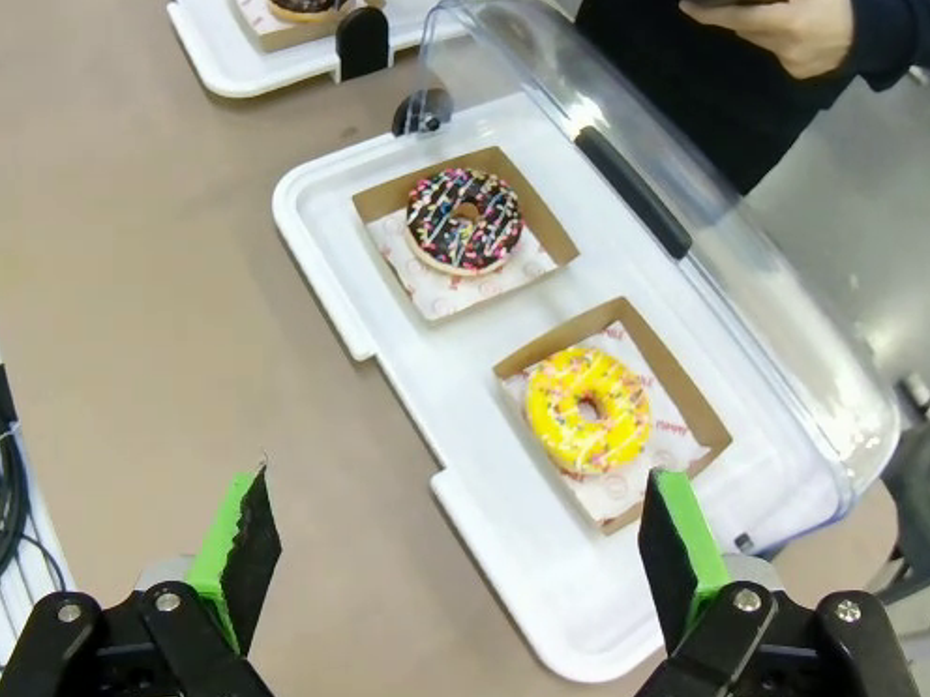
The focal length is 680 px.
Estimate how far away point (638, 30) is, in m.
0.72
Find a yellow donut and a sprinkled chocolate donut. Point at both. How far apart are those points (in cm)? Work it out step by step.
Yellow donut: at (599, 439), depth ~ 44.5 cm
Sprinkled chocolate donut: at (465, 218), depth ~ 52.9 cm
Difference across the image ~ 18.1 cm
Depth difference = 52.9 - 44.5 = 8.4 cm
Total distance = sqrt(difference across the image**2 + depth difference**2) = sqrt(18.1**2 + 8.4**2) = 20.0 cm
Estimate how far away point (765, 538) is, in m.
0.43
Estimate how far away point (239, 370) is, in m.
0.48
